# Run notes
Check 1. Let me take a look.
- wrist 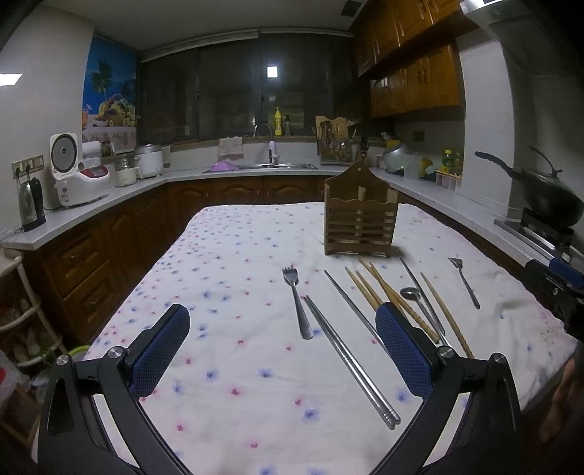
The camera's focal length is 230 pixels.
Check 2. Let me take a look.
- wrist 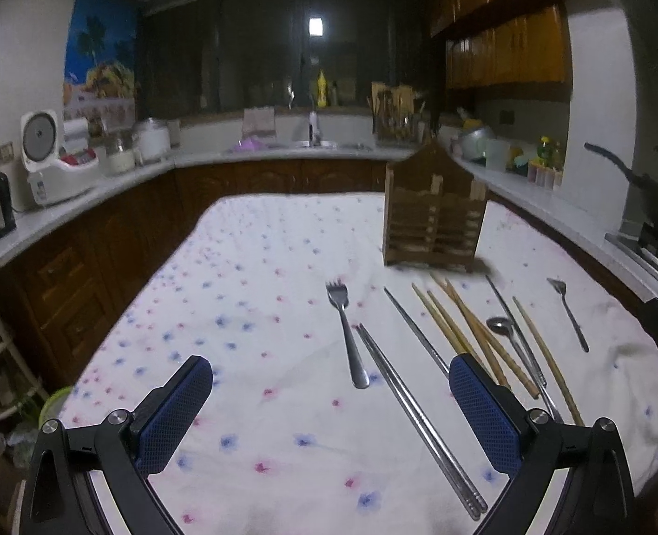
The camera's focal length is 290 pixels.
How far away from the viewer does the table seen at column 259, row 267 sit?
16.2 inches

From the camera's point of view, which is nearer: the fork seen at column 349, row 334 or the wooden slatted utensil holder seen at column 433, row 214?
the fork

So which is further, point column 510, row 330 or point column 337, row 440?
point column 510, row 330

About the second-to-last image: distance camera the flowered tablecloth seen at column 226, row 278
14.9 inches

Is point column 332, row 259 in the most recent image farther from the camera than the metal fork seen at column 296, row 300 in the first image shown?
yes

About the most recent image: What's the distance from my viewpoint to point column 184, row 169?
53.4 inches

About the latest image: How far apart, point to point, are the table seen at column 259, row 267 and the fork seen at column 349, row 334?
7.3 inches

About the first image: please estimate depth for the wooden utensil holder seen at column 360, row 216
16.4 inches

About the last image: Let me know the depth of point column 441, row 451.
6.8 inches

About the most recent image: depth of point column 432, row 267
16.7 inches

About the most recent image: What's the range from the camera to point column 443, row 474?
6.0 inches

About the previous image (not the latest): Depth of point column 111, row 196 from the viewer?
38.2 inches

